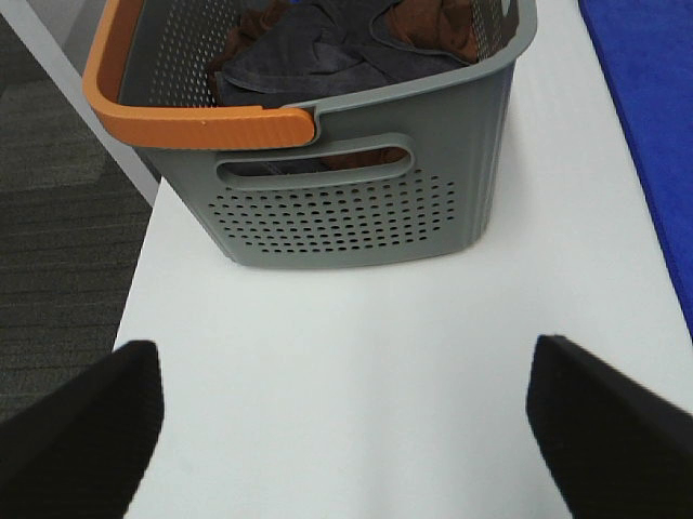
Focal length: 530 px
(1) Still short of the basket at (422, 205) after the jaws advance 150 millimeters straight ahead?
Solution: Yes.
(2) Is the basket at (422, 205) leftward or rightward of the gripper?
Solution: right
